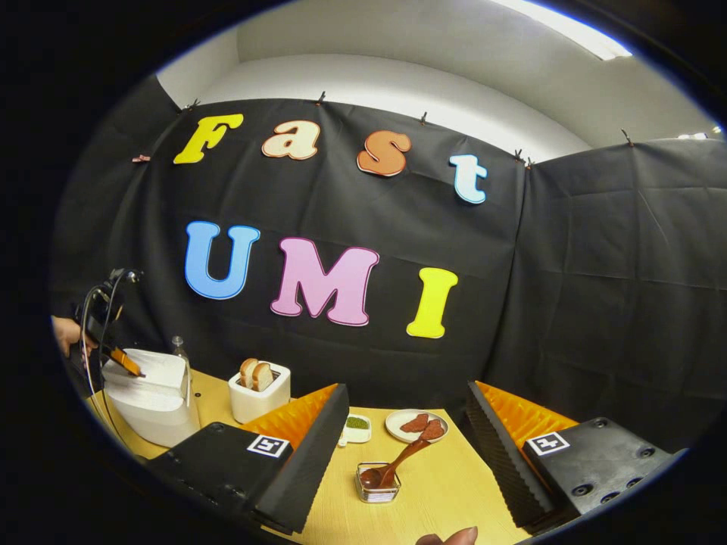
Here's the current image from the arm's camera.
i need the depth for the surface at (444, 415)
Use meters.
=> 0.646 m.
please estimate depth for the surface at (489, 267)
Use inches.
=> 36.5 in.
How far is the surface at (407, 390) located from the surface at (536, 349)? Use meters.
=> 0.540 m.
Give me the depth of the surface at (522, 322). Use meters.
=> 0.822 m.
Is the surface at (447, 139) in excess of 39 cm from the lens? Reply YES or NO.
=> YES.
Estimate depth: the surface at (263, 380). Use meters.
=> 0.538 m.
